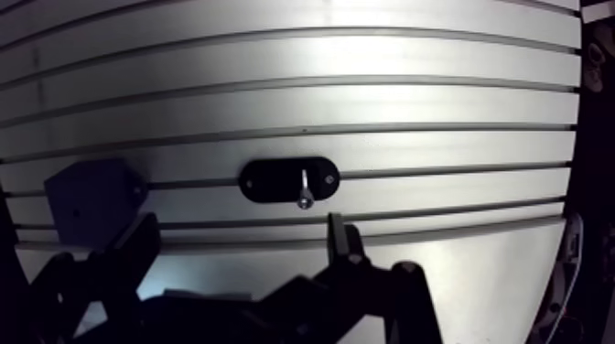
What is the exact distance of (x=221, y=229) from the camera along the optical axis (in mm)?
389

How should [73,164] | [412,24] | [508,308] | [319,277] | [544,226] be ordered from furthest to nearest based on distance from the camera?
[508,308] → [544,226] → [73,164] → [412,24] → [319,277]

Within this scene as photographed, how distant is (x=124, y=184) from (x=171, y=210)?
0.204 feet

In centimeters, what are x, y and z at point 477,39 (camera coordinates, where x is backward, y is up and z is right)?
(-32.8, 15.5, 19.0)

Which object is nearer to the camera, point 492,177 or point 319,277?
point 319,277

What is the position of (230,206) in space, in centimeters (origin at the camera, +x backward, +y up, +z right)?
(-37.9, -2.7, -8.1)

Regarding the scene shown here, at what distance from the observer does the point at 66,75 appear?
322 millimetres

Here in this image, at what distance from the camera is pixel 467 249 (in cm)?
39.1

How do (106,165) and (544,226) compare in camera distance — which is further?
(544,226)

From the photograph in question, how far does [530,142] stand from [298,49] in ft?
0.96

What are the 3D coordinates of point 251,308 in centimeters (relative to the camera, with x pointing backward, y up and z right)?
(-9.6, -3.7, -1.5)

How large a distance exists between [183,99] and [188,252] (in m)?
0.17

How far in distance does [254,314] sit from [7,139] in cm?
46.8

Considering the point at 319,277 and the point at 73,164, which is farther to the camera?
the point at 73,164

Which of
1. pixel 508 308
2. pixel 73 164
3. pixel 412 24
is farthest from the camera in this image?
pixel 508 308

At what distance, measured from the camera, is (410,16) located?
1.035ft

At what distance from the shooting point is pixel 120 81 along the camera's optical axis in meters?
0.33

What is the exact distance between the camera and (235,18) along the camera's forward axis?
31.4 centimetres

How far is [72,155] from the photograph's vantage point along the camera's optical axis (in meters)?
0.36

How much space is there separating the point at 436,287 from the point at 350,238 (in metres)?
0.32

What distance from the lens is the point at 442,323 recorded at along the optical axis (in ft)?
1.41

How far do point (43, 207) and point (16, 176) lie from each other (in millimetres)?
61

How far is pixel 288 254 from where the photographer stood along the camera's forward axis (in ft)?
1.27
